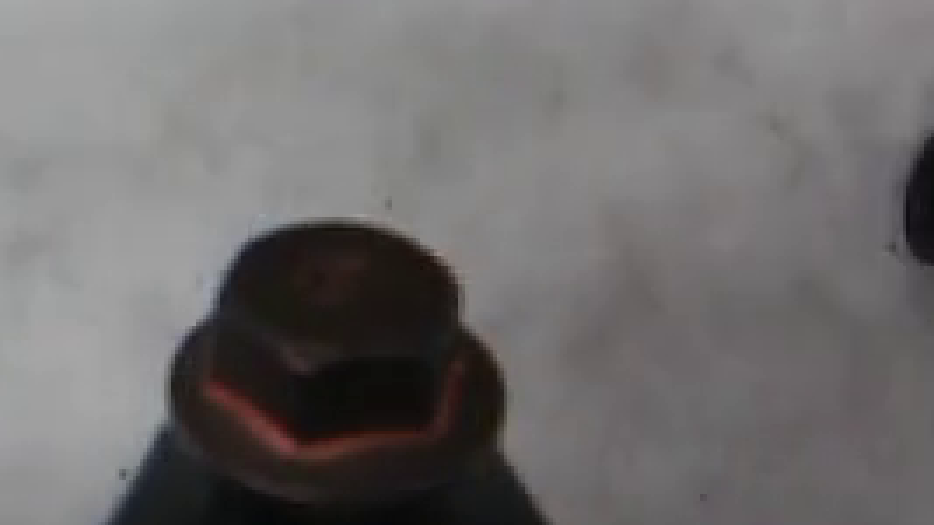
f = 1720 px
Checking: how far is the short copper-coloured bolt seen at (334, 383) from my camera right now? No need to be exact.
Approx. 10 cm
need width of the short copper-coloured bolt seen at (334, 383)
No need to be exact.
Approx. 2 cm
